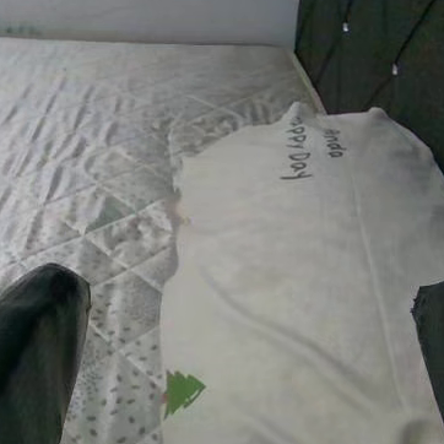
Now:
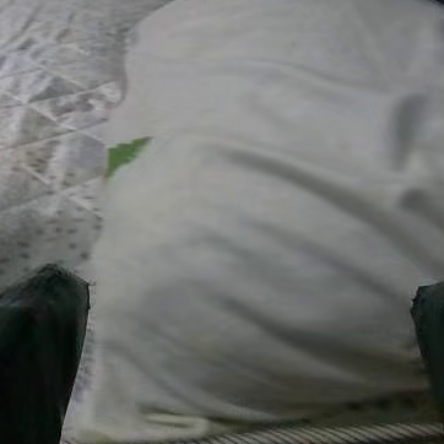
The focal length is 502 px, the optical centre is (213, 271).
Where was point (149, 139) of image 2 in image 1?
[202, 387]
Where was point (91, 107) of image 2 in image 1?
[140, 235]
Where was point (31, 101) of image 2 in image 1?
[87, 230]
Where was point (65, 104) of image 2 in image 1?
[117, 233]
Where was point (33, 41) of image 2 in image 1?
[86, 142]
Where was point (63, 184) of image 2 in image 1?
[120, 341]
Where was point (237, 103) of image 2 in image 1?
[275, 382]
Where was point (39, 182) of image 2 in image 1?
[100, 339]
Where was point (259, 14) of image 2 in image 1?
[295, 254]
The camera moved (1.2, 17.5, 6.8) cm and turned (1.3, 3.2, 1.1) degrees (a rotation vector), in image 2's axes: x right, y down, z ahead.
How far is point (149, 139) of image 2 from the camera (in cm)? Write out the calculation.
Same point in image 1: (202, 387)
Lens distortion: small
Corrected for the turn = (202, 387) rotated by (-1.3, -3.2, -1.1) degrees = (176, 400)
Disparity in y = 400 − 139 = 261 px
Pixels from centre = 400 − 271 = 129 px
Depth = (focal length × move down − pixels from centre × move ahead) / disparity = (502 × 17.5 − 129 × 6.8) / 261 = (8785 − 877.2) / 261 = 7907.8 / 261 = 30.3 cm
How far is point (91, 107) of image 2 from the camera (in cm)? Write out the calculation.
Same point in image 1: (140, 235)
Lens distortion: small
Corrected for the turn = (140, 235) rotated by (-1.3, -3.2, -1.1) degrees = (111, 248)
Disparity in y = 248 − 107 = 141 px
Pixels from centre = 248 − 271 = -23 px
Depth = (focal length × move down − pixels from centre × move ahead) / disparity = (502 × 17.5 − (-23) × 6.8) / 141 = (8785 − (-156.4)) / 141 = 8941.4 / 141 = 63.4 cm
